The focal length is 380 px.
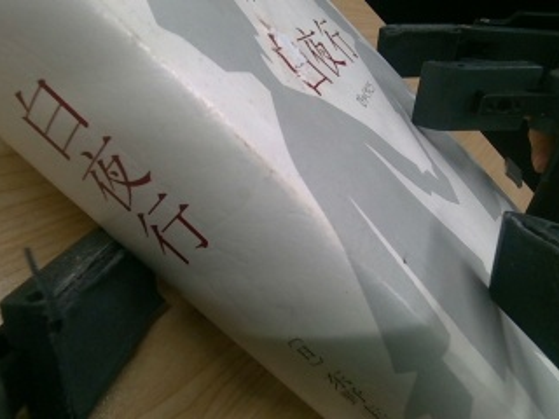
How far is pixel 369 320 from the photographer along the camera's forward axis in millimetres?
64

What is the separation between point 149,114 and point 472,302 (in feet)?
0.244

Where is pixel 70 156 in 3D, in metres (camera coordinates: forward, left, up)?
(0.062, 0.034, 0.009)

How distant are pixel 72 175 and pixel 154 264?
21 millimetres

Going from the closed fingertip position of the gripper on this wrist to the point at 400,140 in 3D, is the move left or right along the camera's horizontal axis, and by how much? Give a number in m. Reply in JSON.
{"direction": "right", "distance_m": 0.025}

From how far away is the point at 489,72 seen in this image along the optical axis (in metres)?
0.130

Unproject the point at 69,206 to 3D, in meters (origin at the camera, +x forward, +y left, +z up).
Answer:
(0.101, 0.056, 0.001)

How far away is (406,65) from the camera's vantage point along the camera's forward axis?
19.0 centimetres

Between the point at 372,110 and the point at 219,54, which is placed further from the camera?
the point at 372,110

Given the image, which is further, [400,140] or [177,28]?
[400,140]

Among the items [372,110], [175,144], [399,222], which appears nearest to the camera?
[175,144]

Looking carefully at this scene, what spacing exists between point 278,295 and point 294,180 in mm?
19

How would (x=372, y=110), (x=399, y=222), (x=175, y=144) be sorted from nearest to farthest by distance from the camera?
(x=175, y=144), (x=399, y=222), (x=372, y=110)

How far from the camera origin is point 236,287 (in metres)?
0.065

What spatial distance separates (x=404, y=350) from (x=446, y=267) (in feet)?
0.082

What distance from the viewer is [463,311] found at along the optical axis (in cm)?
7.6

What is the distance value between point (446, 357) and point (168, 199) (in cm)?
5.5

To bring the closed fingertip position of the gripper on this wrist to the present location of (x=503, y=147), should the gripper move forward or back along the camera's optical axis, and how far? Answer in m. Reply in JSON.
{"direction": "forward", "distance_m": 0.310}

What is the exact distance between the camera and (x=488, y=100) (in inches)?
5.25

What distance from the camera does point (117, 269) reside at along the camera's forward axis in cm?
6.8

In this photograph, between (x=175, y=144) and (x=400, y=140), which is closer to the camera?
(x=175, y=144)

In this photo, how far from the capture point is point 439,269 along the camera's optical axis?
0.258ft

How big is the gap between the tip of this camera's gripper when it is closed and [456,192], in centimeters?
4.7

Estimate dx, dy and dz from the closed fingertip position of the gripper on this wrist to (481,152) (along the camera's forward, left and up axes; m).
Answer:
(0.275, -0.198, 0.066)

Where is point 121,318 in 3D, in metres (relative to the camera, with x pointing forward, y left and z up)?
(0.071, 0.030, -0.021)

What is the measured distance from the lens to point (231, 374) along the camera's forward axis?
0.330ft

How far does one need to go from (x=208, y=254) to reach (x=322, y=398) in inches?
1.56
